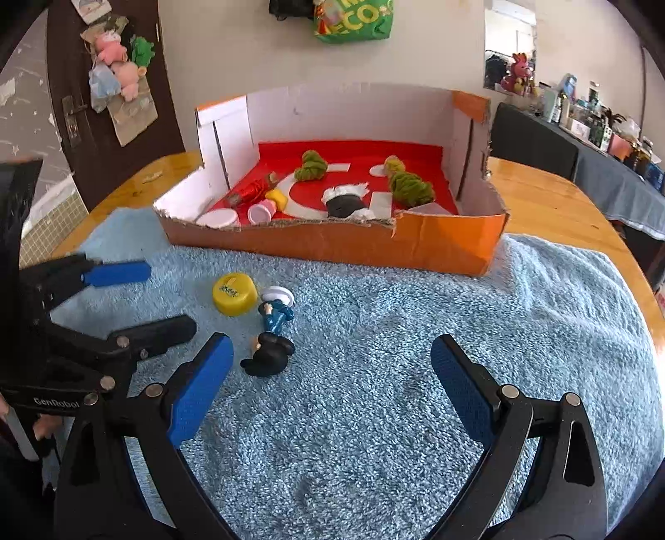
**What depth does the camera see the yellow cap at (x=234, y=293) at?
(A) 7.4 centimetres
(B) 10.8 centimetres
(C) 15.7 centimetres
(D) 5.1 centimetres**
(C) 15.7 centimetres

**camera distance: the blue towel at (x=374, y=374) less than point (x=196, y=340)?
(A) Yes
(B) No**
(A) Yes

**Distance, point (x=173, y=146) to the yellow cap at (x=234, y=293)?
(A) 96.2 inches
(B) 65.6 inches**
(B) 65.6 inches

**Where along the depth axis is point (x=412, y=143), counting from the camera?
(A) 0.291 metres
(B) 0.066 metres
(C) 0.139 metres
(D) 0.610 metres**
(A) 0.291 metres

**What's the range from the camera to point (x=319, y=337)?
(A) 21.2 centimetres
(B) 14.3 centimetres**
(B) 14.3 centimetres

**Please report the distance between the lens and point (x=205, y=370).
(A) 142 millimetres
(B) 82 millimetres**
(B) 82 millimetres

